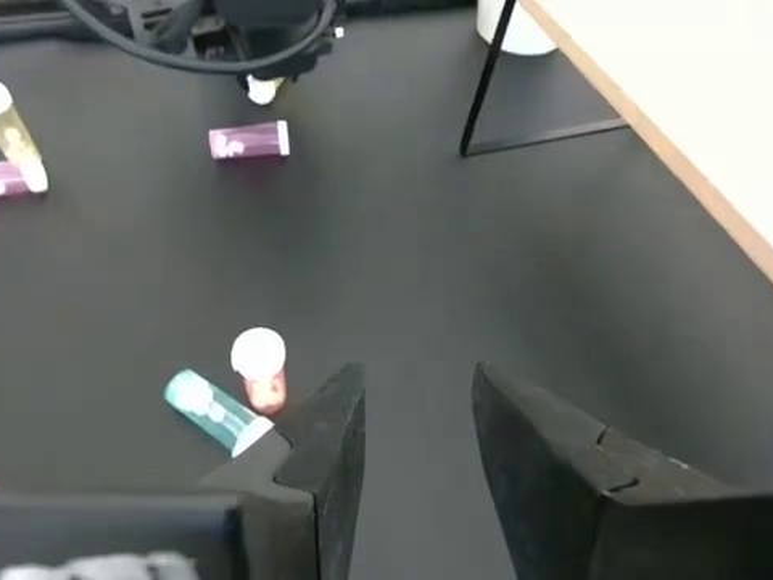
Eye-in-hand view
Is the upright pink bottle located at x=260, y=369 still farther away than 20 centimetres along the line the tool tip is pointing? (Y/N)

N

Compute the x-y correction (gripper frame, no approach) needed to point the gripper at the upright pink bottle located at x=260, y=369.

6.7 centimetres to the left, then 7.6 centimetres down

